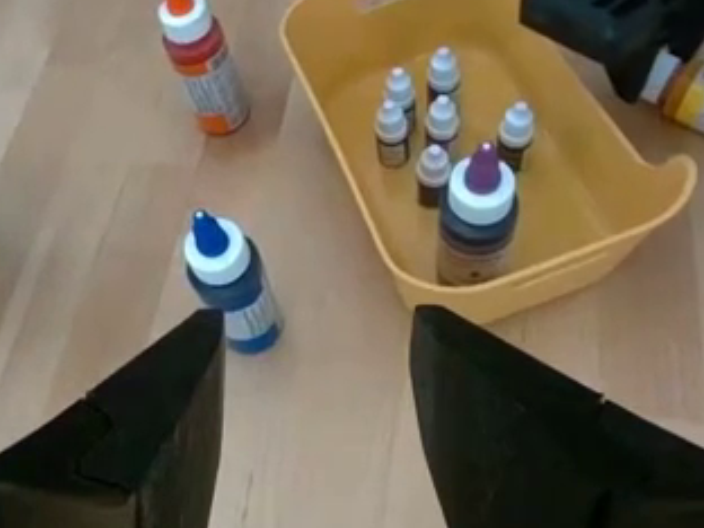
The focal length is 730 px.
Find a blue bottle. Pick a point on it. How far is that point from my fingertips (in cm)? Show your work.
Where the fingertips would meet: at (327, 343), depth ≈ 11.0 cm
Blue bottle: at (220, 251), depth ≈ 31.6 cm
Ahead = object depth - fingertip depth = 31.6 - 11.0 = 20.6 cm
Right of the fingertips ≈ -2.7 cm
Down from the fingertips ≈ -0.3 cm
Total distance = √(ahead² + right² + down²) = √(20.6² + (-2.7)² + (-0.3)²) = 20.8 cm
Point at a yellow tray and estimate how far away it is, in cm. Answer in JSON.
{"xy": [429, 1], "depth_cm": 42.5}
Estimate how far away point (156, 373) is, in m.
0.081
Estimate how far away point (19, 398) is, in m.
0.404
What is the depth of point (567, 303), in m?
0.377
